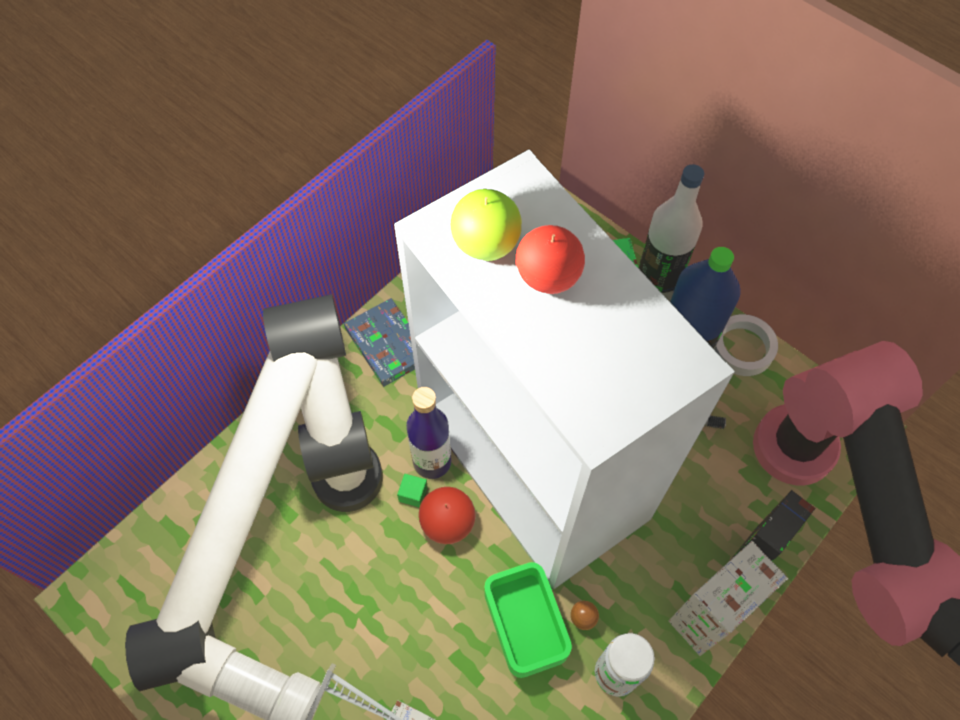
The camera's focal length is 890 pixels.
(1) Roughly how far is the bottle at pixel (428, 436) from the box at pixel (727, 598) in the actual scene? In metres, please. Leave out the unit.
Solution: 0.44
(2) Say the depth of the box at pixel (727, 598). In metres, please. Leave out the unit.
Solution: 1.12
(3) Any idea how far point (238, 505) is from the tray at pixel (527, 619)? In metres, please. Leave out the unit.
Solution: 0.44
(4) dist point (937, 492) to point (307, 263)? In metres, please. Leave out the unit.
Solution: 1.69
(5) So how far away from us is the bottle at pixel (428, 436) in this picture? In metres, please. Leave out the unit.
Solution: 1.23
